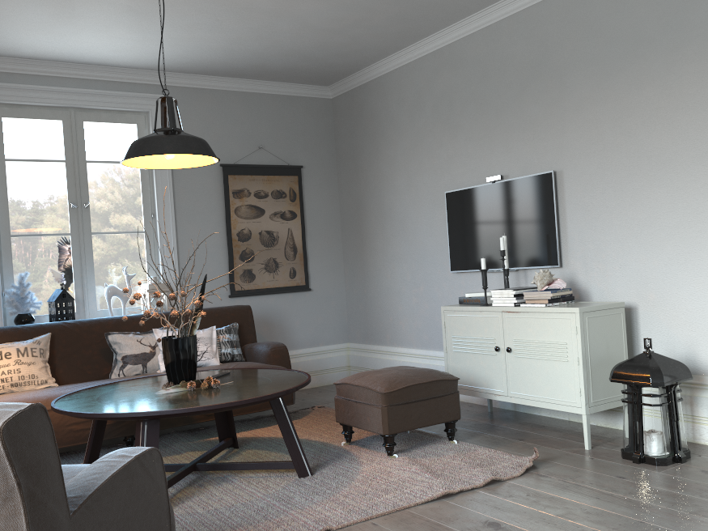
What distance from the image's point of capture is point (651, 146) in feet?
12.9

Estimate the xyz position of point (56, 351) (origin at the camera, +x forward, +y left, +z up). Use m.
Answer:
(4.78, 1.97, -0.57)

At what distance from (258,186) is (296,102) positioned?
2.96 feet

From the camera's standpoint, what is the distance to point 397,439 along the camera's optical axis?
4.24m

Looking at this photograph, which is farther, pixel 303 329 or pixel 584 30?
pixel 303 329

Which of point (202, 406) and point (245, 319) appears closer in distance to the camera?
point (202, 406)

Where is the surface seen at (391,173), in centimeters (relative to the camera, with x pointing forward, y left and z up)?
(602, -31, 77)

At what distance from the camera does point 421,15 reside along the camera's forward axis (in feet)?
16.1

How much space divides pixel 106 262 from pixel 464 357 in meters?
2.92

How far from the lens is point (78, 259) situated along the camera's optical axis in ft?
18.1

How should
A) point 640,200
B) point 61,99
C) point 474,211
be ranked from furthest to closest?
point 61,99 → point 474,211 → point 640,200

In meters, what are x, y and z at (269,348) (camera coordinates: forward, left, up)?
(5.09, 0.60, -0.59)

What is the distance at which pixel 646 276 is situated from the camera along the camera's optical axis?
4.01 meters

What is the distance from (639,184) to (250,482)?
266cm

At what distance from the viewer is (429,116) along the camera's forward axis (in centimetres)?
556

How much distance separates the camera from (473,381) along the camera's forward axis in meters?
4.51

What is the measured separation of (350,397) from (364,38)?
2.74m

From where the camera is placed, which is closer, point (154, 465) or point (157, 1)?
point (154, 465)

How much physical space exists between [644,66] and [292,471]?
2.91m

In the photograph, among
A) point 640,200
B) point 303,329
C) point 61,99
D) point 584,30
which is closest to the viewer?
point 640,200

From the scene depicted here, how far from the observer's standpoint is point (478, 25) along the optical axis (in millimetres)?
5002

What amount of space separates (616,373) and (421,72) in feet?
9.83

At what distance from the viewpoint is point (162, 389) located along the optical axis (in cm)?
373
